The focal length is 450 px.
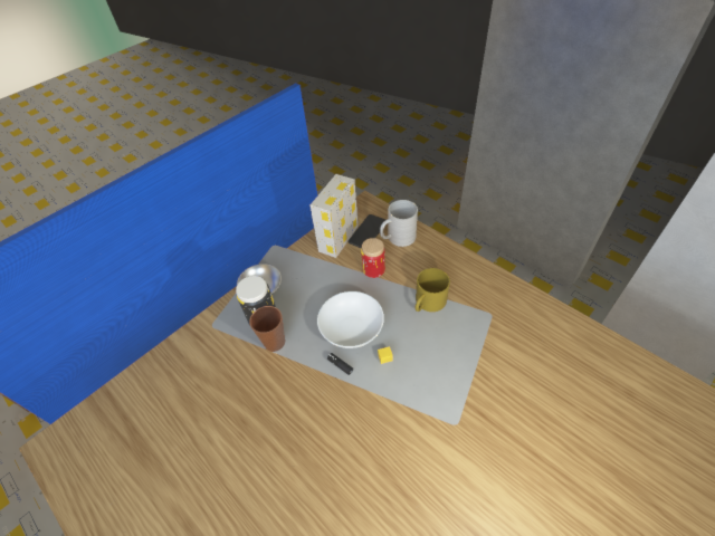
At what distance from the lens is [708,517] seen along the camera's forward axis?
34.01 inches

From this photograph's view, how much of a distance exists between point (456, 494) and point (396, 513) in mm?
130

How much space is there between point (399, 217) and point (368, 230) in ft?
0.352

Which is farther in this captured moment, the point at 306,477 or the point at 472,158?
the point at 472,158

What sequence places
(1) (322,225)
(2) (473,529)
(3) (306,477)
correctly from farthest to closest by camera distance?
(1) (322,225), (3) (306,477), (2) (473,529)

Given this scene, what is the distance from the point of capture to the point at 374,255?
3.989ft

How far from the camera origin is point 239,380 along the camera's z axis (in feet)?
3.639

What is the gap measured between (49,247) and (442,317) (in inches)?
40.68

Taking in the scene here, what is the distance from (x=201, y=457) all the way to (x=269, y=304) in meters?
0.383

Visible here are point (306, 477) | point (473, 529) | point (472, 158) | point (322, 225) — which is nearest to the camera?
point (473, 529)

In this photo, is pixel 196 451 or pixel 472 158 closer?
pixel 196 451

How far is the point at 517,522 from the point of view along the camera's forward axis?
87.7 cm

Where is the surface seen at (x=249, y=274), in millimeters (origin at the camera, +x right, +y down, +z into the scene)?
(-316, 18, 1305)

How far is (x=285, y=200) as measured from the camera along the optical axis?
170.3 centimetres

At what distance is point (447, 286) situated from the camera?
1194 mm

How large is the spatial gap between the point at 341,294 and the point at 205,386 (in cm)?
41.5

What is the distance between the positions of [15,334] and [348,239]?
94.4 cm

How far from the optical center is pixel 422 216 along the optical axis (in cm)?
279.6

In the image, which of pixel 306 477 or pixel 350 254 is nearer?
pixel 306 477

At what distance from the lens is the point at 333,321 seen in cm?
119.7

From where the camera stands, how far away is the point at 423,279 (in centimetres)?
122.4

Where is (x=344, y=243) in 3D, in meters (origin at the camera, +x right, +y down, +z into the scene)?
(-0.040, -0.074, 1.378)

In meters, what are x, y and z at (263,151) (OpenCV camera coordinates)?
(-0.318, -0.393, 1.497)
